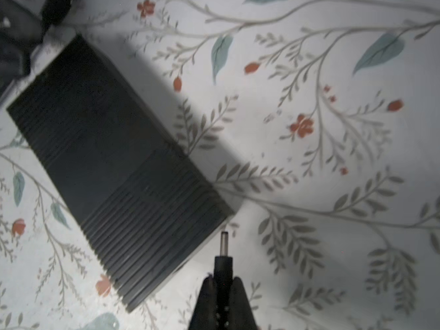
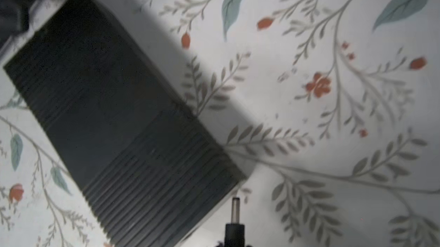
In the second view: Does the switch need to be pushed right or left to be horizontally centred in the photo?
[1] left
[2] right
2

